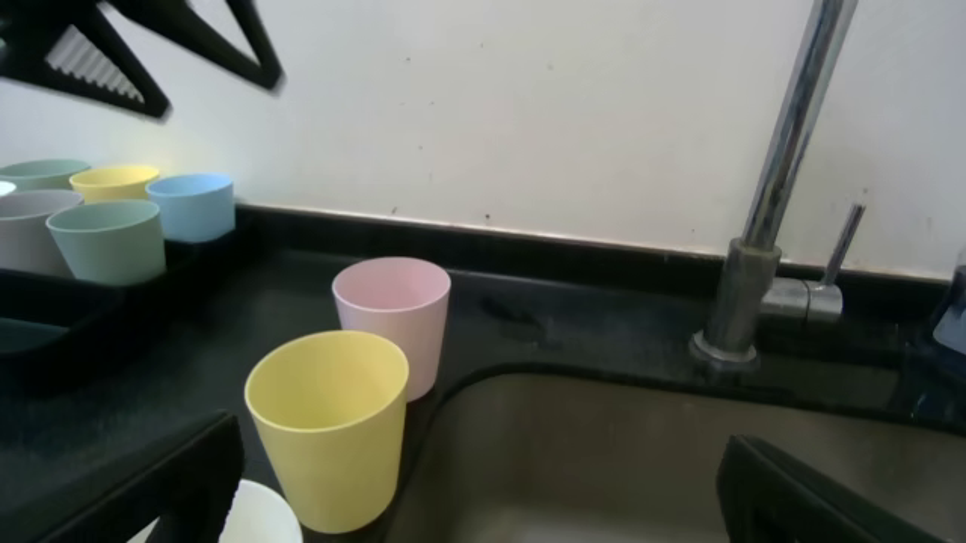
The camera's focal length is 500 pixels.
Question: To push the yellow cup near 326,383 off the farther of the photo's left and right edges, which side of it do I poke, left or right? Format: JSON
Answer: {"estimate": "left"}

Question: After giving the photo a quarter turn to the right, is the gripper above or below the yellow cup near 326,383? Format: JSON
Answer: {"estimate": "below"}

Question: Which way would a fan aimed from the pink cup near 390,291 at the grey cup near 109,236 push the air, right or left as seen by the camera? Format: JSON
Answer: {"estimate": "left"}

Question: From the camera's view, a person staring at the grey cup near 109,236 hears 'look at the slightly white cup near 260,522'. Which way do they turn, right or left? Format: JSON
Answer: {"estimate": "right"}

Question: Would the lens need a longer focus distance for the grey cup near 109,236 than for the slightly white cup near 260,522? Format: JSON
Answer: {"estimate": "yes"}

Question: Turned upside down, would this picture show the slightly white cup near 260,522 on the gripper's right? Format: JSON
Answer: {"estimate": "yes"}

